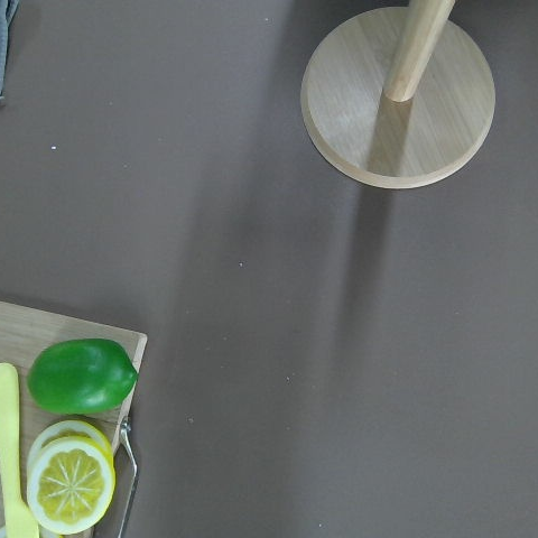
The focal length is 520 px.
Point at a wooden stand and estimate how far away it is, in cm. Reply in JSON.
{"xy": [398, 84], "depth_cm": 37.8}
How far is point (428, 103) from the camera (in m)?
0.397
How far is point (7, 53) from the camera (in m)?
0.435
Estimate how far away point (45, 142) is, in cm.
41.9
